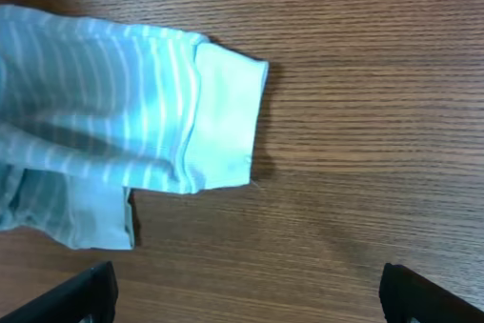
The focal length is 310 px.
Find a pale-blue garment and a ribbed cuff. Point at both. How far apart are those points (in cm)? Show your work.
Pale-blue garment: pixel (107, 107), depth ≈ 17.0 cm
Ribbed cuff: pixel (233, 74), depth ≈ 15.2 cm
Gap in the image plane ≈ 7.2 cm
Depth gap = 17.0 − 15.2 = 1.8 cm
Total distance = √(gap in the image plane² + depth gap²) = √(7.2² + 1.8²) = 7.4 cm
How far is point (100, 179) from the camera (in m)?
0.166
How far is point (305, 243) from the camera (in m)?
0.171
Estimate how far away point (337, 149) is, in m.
0.155
